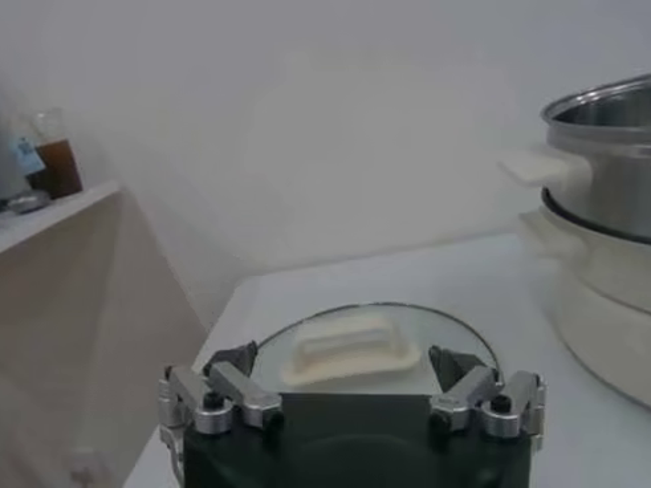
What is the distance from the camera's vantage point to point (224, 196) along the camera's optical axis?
698mm

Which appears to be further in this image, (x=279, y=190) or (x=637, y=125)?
(x=279, y=190)

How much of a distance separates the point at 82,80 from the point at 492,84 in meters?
0.60

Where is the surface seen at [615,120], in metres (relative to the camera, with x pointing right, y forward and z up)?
(0.277, 0.410, 0.118)

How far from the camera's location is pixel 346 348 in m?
0.41

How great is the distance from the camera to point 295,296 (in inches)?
24.81

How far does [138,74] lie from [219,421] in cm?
64.5

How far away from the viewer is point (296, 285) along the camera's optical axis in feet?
2.15

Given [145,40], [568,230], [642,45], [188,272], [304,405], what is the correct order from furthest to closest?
1. [188,272]
2. [145,40]
3. [642,45]
4. [568,230]
5. [304,405]

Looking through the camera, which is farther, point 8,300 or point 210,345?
point 8,300

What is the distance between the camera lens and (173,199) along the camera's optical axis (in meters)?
0.71

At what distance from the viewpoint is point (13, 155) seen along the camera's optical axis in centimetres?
63.6

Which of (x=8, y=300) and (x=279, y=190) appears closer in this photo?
(x=279, y=190)

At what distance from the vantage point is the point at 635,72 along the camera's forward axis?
567 millimetres

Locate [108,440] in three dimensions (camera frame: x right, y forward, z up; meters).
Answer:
(-0.468, 0.931, -0.423)

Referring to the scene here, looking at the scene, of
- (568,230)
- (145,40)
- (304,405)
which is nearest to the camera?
(304,405)

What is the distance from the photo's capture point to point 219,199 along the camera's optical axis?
700 mm

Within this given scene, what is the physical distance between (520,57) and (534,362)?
405 millimetres

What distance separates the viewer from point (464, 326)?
478 millimetres

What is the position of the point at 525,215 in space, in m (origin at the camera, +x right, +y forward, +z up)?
(0.186, 0.402, 0.026)

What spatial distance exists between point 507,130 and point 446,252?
192mm

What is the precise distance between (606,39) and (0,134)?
84.8 centimetres

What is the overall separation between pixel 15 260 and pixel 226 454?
0.85m
